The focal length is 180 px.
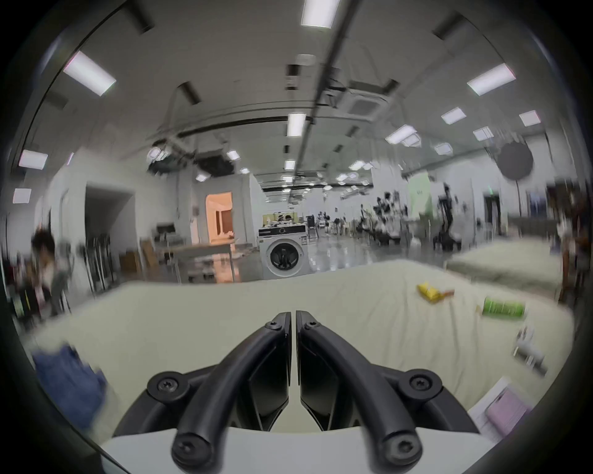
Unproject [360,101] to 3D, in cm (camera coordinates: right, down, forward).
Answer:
(129.7, -274.7, 269.9)

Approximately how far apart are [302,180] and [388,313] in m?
8.965

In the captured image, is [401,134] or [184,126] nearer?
[401,134]

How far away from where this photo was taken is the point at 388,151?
626.5cm

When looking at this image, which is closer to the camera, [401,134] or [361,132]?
[401,134]

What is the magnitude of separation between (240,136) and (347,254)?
720.3cm

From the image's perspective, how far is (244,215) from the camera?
6808 millimetres

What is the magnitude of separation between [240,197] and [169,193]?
296.0 cm

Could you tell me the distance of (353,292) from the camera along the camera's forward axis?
678 millimetres

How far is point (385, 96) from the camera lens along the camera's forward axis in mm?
2446

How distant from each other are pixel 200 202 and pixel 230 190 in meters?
1.407

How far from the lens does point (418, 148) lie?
758.4 centimetres

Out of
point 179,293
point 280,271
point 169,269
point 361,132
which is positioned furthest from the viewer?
point 361,132

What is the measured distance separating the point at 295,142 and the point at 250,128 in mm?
2629

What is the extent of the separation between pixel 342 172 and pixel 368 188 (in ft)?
5.199

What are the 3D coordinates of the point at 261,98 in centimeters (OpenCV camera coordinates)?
(-119.0, -473.2, 470.0)

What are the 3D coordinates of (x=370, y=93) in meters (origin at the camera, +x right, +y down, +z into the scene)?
(1.413, -2.781, 2.426)

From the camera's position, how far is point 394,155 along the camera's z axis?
6.260m

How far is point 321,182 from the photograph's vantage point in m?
8.751

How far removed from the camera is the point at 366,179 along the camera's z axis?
8.524 metres

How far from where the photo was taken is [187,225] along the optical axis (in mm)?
5885

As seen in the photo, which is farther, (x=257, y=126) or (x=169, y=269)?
(x=257, y=126)

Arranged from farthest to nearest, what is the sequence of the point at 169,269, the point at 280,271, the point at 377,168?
1. the point at 377,168
2. the point at 169,269
3. the point at 280,271
